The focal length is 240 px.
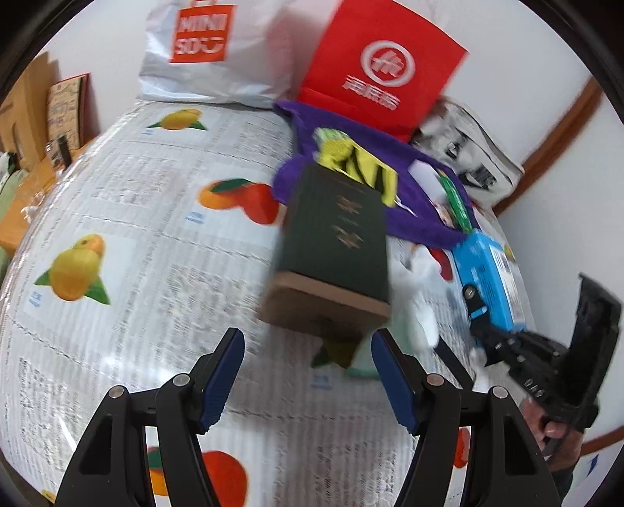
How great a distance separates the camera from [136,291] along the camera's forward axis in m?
0.14

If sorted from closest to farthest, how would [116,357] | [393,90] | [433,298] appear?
[116,357] → [433,298] → [393,90]

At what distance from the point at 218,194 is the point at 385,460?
28.5 cm

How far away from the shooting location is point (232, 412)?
5.22 inches

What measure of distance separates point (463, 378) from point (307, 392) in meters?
0.19

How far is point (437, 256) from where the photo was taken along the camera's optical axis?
0.29 meters

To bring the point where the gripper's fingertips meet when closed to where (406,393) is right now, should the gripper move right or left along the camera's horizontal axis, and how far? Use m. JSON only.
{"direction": "right", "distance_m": 0.034}

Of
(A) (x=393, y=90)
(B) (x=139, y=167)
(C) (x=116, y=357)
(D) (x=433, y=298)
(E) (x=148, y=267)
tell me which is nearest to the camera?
(C) (x=116, y=357)

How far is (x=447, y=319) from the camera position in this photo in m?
0.25

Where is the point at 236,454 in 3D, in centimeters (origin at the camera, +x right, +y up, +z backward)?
(-4.7, -12.1, -11.9)

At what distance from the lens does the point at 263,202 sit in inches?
8.85

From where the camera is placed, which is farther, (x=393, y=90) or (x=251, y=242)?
(x=393, y=90)

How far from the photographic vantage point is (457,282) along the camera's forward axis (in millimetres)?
289

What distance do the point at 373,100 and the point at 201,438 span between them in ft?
1.60

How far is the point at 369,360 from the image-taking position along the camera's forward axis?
166mm

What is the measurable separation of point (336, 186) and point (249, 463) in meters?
0.21

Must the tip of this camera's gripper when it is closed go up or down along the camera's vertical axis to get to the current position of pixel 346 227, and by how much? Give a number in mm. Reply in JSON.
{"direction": "up", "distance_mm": 64}

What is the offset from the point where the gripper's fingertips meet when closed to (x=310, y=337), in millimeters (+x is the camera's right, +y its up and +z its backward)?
(2, -16, -49)

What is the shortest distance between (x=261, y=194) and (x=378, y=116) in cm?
29.0

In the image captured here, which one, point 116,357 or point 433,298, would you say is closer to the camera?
point 116,357

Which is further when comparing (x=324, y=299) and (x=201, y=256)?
(x=201, y=256)

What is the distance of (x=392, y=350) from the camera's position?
3.65 inches

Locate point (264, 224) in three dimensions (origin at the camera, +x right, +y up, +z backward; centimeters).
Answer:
(-4.0, 4.2, -21.3)

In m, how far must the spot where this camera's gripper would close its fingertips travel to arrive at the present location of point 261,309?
0.04

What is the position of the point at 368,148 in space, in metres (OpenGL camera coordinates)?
(0.102, 0.207, -0.358)

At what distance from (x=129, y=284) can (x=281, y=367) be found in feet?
0.43

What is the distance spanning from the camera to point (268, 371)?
155 millimetres
